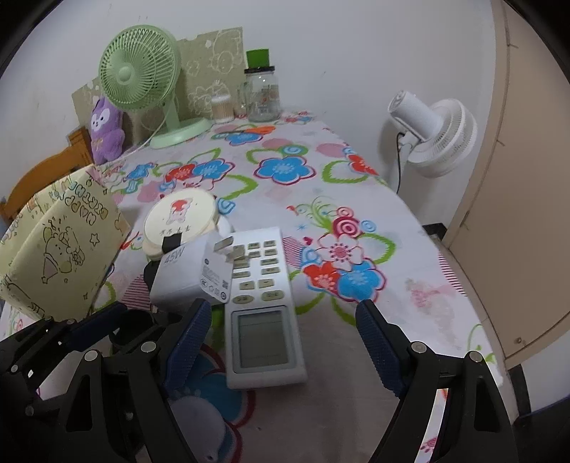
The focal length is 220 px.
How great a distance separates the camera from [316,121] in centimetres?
44.6

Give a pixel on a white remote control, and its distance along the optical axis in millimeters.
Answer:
[265, 310], 128 millimeters

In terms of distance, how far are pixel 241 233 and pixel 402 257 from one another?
13.9 cm

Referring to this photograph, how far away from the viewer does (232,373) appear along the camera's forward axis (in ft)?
0.34

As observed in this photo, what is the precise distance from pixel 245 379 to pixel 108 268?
189 millimetres

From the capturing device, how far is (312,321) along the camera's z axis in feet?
0.45

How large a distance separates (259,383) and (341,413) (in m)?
0.05

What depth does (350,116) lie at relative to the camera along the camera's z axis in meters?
0.60

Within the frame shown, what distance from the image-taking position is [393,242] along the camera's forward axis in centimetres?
18.3

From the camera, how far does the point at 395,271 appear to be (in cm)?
16.1

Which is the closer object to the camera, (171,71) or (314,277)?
(314,277)

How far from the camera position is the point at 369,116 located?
1.978 ft

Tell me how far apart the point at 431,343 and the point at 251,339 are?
123 mm

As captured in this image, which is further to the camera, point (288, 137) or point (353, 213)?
point (288, 137)

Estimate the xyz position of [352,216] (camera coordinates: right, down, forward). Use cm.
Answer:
(6.9, -2.7, 20.9)

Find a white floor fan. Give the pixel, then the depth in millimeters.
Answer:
(431, 135), 464 millimeters

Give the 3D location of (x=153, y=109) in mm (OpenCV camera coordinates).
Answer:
(-389, -400, 480)

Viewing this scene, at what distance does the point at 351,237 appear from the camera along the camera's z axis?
190 mm

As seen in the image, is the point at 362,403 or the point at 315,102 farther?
the point at 315,102
